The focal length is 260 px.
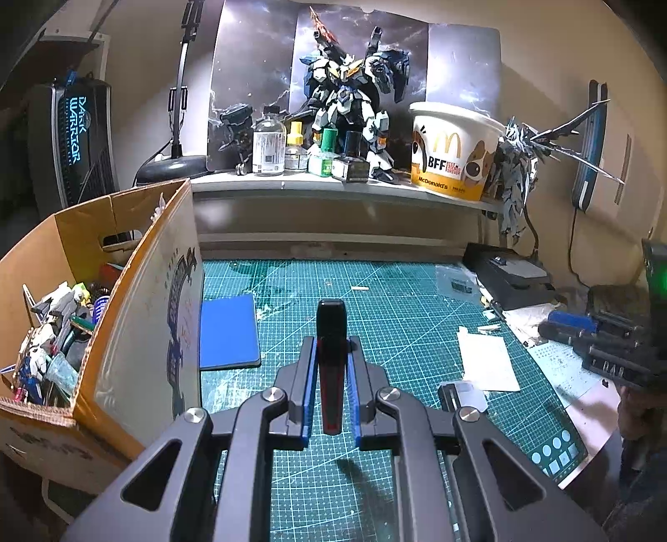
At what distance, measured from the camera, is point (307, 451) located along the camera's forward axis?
7.09 inches

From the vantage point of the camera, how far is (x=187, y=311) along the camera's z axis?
233 millimetres

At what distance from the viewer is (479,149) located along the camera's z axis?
307 millimetres

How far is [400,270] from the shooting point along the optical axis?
44.4 centimetres

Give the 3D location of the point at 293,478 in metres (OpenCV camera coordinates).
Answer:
(-0.032, 0.157, 0.159)

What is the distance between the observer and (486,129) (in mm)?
286

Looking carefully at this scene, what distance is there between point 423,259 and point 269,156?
34.1cm

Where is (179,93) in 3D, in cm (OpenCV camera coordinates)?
(-26.6, -32.3, 29.7)

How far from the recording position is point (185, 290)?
0.233 m

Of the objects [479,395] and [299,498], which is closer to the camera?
[299,498]

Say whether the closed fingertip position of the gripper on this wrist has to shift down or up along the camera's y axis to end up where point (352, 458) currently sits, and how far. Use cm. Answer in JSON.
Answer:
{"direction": "down", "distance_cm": 11.5}

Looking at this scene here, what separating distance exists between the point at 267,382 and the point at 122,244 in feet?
1.006

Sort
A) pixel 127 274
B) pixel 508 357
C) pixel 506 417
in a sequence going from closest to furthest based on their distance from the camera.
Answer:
pixel 127 274 < pixel 506 417 < pixel 508 357

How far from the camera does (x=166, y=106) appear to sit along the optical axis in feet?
1.215

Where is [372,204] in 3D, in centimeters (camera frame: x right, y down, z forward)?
(7.5, -14.7, 48.0)

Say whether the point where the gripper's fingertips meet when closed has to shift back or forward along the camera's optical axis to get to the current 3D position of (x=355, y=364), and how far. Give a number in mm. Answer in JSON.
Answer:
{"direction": "back", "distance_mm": 30}

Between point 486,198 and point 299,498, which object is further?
point 486,198

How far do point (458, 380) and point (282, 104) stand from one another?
52.4 cm

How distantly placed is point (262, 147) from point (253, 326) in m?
0.251

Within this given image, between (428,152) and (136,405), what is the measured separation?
43.9 centimetres

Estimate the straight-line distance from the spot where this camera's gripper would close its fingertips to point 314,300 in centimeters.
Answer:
22.5

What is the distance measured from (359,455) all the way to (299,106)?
0.536 m

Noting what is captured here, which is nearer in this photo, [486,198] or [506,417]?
[506,417]

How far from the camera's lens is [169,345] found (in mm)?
154

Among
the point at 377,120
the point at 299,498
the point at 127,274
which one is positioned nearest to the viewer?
the point at 127,274

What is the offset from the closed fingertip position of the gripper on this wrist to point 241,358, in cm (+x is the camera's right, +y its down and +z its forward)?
(-9.6, 4.8, 12.1)

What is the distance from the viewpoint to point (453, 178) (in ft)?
1.125
